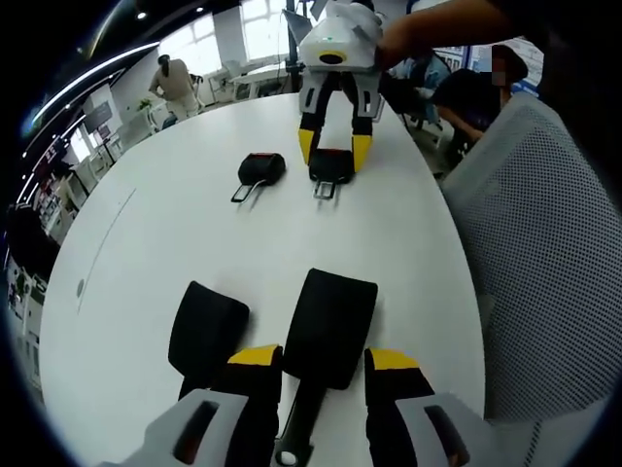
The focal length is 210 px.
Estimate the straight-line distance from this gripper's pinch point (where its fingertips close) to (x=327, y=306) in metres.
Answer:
0.025

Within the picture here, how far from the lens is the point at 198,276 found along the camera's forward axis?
17.9 centimetres

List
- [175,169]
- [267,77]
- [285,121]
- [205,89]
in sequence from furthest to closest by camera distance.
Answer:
[205,89], [267,77], [285,121], [175,169]

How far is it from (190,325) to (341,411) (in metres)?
0.128

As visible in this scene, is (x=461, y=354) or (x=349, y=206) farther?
(x=349, y=206)

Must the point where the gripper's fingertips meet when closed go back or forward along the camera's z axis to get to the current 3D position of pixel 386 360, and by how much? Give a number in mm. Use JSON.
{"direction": "back", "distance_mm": 29}

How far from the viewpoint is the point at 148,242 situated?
0.686ft

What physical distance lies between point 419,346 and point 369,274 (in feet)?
0.247

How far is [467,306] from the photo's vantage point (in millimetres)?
148

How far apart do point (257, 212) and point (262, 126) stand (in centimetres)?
25.0

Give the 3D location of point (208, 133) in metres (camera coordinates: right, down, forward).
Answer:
(-0.265, -0.272, 0.380)

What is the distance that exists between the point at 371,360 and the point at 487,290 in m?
0.161

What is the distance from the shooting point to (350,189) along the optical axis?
0.760 feet

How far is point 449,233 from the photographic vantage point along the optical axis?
7.56 inches

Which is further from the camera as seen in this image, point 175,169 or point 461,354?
point 175,169

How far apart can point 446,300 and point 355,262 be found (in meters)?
0.092

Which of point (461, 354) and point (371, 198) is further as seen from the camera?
point (371, 198)

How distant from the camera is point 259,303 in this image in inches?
6.45

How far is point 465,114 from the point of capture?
0.638 meters

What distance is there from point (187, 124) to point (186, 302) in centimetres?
66.8

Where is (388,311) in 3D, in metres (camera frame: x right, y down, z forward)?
(0.055, 0.051, 0.154)

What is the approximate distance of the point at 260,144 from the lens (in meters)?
0.309

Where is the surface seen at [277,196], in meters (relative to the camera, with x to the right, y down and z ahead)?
(-0.050, -0.062, 0.232)

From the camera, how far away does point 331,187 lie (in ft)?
0.751

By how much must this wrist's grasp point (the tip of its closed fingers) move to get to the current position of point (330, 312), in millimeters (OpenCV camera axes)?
(3, -17, 12)

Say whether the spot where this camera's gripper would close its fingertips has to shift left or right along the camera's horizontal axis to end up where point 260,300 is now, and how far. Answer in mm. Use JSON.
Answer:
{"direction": "left", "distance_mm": 54}

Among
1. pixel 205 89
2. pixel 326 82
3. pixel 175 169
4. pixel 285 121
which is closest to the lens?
pixel 326 82
